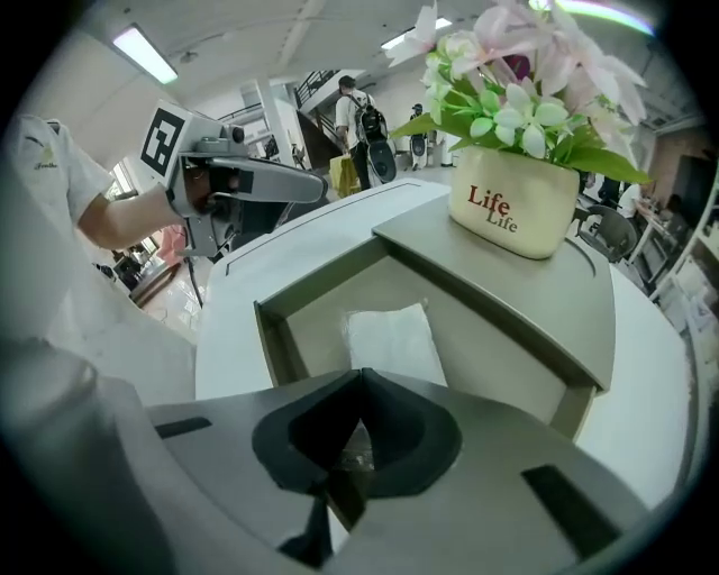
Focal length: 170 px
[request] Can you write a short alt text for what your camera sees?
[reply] A gripper faces an open compartment holding a white packet, with a pot of artificial-looking pink and white flowers beside it.
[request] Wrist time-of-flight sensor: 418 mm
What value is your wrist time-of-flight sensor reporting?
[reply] My wrist time-of-flight sensor is reporting 418 mm.
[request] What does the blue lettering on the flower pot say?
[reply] The lettering is red and grey, not blue.
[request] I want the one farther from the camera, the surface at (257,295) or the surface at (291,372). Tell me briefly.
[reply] The surface at (257,295) is farther.
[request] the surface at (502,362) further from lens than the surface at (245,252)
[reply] no
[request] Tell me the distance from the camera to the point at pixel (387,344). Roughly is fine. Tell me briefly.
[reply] 0.13 m, roughly.
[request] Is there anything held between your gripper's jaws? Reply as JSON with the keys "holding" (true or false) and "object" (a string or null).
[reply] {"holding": false, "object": null}
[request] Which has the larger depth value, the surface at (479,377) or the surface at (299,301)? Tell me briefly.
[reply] The more distant is the surface at (299,301).
